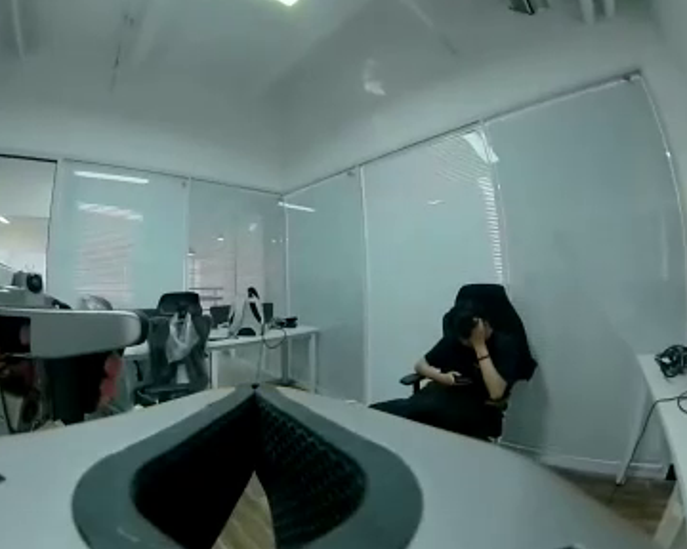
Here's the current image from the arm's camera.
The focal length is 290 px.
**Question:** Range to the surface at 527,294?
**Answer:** 1.84 m

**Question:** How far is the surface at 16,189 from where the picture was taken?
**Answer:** 1.31 m

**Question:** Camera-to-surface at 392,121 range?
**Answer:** 2.40 m

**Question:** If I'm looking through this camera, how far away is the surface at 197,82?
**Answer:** 2.49 m

